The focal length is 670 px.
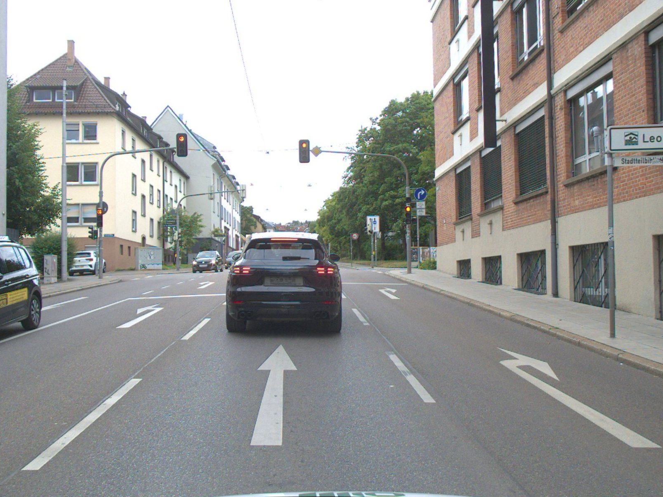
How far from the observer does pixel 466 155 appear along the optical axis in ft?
86.1

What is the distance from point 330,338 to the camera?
10.9m

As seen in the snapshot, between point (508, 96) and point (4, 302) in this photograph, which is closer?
point (4, 302)

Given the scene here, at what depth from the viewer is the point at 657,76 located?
12840mm

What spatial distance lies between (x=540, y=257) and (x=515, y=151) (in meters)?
3.51

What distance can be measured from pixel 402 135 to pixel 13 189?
1359 inches

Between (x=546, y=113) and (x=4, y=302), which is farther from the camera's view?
(x=546, y=113)

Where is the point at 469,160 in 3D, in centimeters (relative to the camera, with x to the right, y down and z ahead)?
(542, -331, 2646)

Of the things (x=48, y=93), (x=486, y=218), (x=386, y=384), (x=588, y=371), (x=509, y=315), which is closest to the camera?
(x=386, y=384)

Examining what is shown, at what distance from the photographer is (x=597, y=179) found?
15.1 m

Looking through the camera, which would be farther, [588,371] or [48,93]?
[48,93]

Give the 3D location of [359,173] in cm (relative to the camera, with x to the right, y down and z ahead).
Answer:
(270, -681, 6397)

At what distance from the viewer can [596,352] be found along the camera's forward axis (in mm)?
10006

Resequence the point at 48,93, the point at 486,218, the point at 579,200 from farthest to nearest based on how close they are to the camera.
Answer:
the point at 48,93 > the point at 486,218 > the point at 579,200

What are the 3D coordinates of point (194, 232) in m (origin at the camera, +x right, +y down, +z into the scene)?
(-13.26, -1.50, 64.49)

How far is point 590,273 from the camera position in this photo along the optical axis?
1576cm

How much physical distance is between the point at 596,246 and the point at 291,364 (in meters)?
9.73

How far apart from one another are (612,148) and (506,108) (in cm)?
1118

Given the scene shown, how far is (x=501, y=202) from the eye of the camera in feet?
74.5

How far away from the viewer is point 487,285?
21.6 metres

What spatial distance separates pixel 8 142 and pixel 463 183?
68.7 ft

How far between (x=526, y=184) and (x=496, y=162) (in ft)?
9.04

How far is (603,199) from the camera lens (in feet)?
48.8
